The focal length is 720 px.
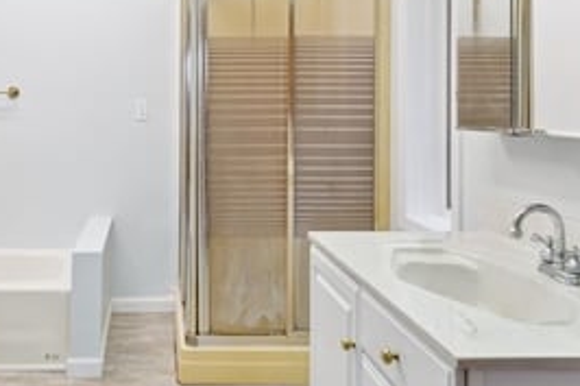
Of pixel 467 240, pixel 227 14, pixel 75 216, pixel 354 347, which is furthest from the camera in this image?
pixel 75 216

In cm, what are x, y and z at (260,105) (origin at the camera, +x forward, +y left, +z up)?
(332, 14, 41)

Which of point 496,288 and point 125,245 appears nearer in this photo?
point 496,288

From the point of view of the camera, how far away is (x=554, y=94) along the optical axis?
190cm

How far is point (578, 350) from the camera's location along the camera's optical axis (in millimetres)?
1251

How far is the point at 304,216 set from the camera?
342 centimetres

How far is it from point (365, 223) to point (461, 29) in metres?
1.24

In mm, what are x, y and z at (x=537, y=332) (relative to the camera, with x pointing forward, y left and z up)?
(1346, -415, -233)

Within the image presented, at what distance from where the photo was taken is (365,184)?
343 centimetres

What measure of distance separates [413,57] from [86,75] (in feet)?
6.61

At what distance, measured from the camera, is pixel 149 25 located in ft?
13.7

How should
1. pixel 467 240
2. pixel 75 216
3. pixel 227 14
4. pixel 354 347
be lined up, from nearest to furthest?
pixel 354 347 < pixel 467 240 < pixel 227 14 < pixel 75 216

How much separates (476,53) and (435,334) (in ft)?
4.13

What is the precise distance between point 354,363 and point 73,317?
72.5 inches

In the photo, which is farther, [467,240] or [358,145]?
[358,145]

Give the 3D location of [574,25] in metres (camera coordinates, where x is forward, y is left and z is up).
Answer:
(1.80, -0.67, 0.41)

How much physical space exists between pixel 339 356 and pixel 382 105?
1.68 m

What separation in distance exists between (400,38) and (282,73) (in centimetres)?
54

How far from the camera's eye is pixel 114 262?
428 centimetres

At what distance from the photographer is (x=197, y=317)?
11.1 feet

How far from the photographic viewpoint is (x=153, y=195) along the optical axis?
4313 mm

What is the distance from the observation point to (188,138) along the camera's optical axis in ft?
11.0
